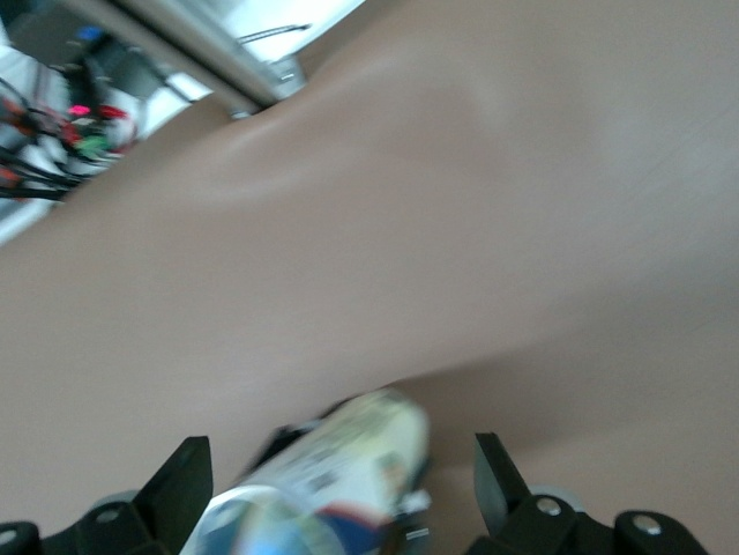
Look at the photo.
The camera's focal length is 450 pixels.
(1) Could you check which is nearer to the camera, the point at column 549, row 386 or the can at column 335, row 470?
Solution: can at column 335, row 470
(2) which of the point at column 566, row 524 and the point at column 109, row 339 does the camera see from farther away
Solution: point at column 109, row 339
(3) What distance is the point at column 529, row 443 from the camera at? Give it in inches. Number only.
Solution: 13.8
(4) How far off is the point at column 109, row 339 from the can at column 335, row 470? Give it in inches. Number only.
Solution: 14.4
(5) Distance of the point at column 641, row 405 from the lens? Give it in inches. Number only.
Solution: 12.9
